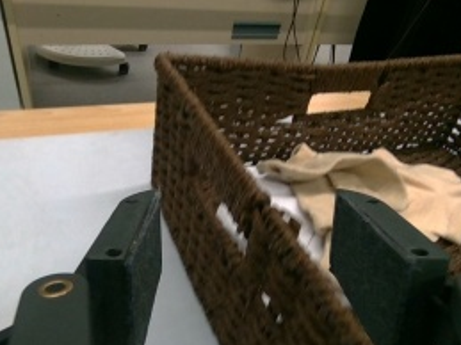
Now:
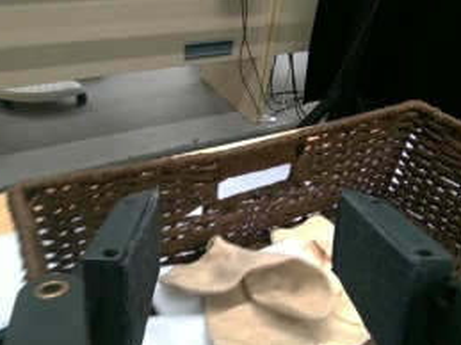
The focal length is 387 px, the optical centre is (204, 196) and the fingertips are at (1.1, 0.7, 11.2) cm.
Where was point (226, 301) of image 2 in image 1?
[314, 190]
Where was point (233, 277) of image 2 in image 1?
[325, 165]
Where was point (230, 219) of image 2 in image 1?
[313, 133]
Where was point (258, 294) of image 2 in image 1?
[343, 186]
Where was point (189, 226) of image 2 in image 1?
[280, 131]
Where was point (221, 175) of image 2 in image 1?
[315, 87]
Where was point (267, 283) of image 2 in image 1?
[350, 181]
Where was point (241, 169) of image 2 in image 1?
[331, 87]
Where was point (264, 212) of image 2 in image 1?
[341, 134]
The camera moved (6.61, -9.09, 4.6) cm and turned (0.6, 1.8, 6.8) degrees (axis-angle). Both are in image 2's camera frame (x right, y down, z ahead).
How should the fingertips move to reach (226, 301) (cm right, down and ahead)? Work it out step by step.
Same point in image 1: (314, 190)
Lens distortion: small
Corrected for the turn = (314, 190) rotated by (-0.6, -1.8, -6.8) degrees = (300, 182)
Disparity in y = 182 − 301 = -119 px
Pixels from centre = 182 − 196 = -14 px
Depth = (focal length × move down − pixels from centre × move ahead) / disparity = (387 × (-9.09) − (-14) × 4.6) / (-119) = (-3517.83 − (-64.4)) / (-119) = -3453.43 / (-119) = 29.0 cm
Right of the camera = (x − centre x) × depth / focal length = (226 − 204) × 29.0 / 387 = 1.6 cm
Down from the camera = (y − centre y) × depth / focal length = (301 − 196) × 29.0 / 387 = 7.9 cm
From the fingertips = (right, down, depth) − fingertips = (1.6, 7.9, 29.0) − (1.1, 0.7, 11.2) = (0.5, 7.2, 17.8) cm
Between the fingers? no
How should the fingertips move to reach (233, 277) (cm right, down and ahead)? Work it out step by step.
Same point in image 1: (325, 165)
Lens distortion: small
Corrected for the turn = (325, 165) rotated by (-0.6, -1.8, -6.8) degrees = (307, 156)
Disparity in y = 156 − 277 = -121 px
Pixels from centre = 156 − 196 = -40 px
Depth = (focal length × move down − pixels from centre × move ahead) / disparity = (387 × (-9.09) − (-40) × 4.6) / (-121) = (-3517.83 − (-184)) / (-121) = -3333.83 / (-121) = 27.6 cm
Right of the camera = (x − centre x) × depth / focal length = (233 − 204) × 27.6 / 387 = 2.1 cm
Down from the camera = (y − centre y) × depth / focal length = (277 − 196) × 27.6 / 387 = 5.8 cm
From the fingertips = (right, down, depth) − fingertips = (2.1, 5.8, 27.6) − (1.1, 0.7, 11.2) = (1.0, 5.1, 16.4) cm
Between the fingers? no
